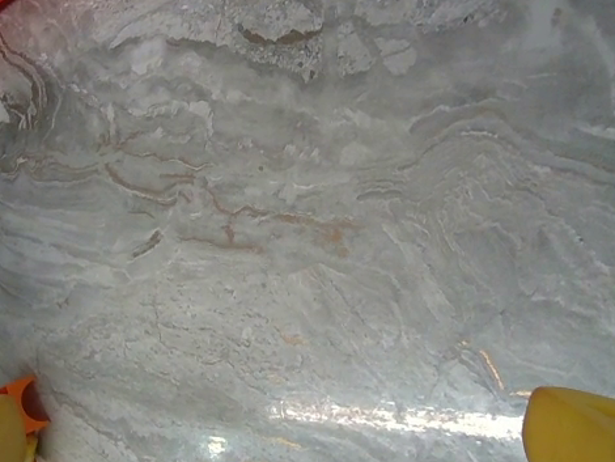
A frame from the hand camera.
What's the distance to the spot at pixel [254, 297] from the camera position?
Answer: Roughly 224 millimeters from the viewpoint.
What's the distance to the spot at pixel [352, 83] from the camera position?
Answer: Roughly 193 millimeters from the viewpoint.
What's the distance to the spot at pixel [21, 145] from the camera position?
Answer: Roughly 296 millimeters from the viewpoint.
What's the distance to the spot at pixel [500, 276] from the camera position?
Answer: Roughly 175 millimeters from the viewpoint.
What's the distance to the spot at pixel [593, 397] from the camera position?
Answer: Roughly 89 millimeters from the viewpoint.
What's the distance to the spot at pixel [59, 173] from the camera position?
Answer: Roughly 281 millimeters from the viewpoint.
